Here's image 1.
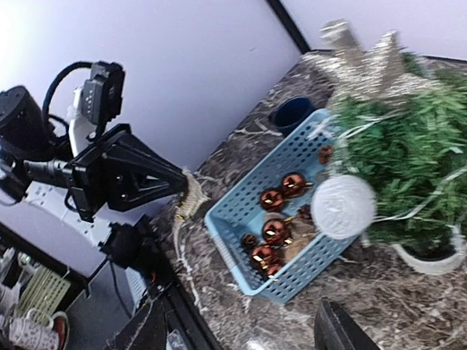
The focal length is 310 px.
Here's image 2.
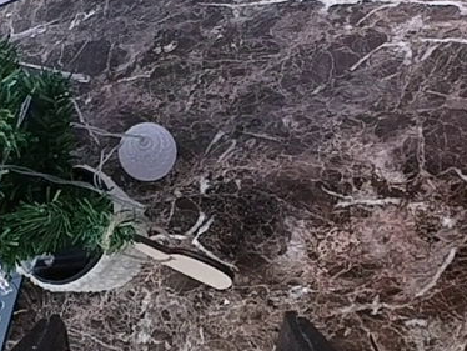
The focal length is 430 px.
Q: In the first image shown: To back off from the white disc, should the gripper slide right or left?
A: Left
